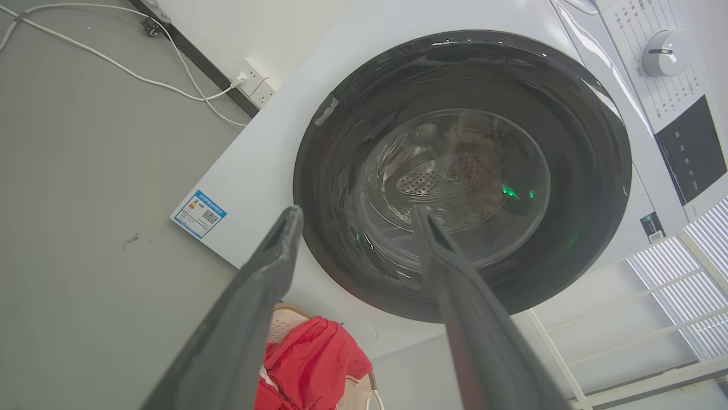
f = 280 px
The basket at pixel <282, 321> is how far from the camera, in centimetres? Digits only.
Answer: 55.4
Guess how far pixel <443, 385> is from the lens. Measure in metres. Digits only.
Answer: 0.987
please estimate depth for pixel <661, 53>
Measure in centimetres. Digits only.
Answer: 32.3
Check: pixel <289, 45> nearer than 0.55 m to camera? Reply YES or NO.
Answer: NO
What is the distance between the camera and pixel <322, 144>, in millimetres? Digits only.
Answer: 414
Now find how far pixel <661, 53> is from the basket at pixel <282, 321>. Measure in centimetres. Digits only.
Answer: 72.3
